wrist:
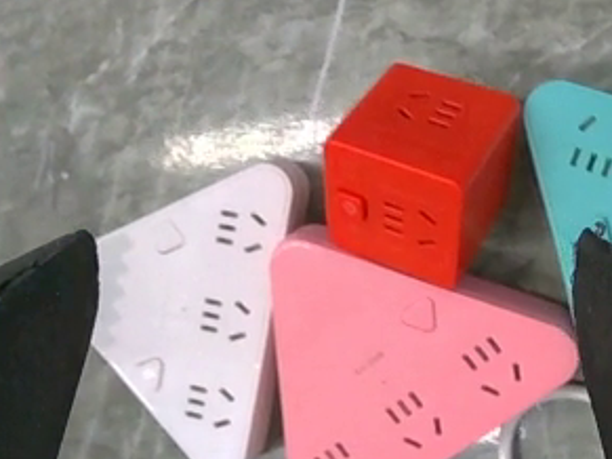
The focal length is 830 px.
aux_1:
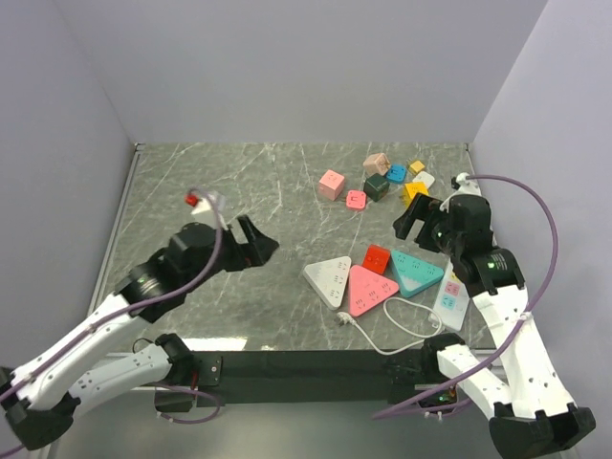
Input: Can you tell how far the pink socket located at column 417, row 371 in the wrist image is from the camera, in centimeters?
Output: 35.0 cm.
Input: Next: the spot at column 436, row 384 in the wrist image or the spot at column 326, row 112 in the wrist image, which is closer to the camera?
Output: The spot at column 436, row 384 in the wrist image.
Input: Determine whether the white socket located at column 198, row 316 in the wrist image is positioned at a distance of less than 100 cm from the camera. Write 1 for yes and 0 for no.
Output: 1
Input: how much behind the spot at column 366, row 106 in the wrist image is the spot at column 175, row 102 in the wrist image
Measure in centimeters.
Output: 11.3 cm.
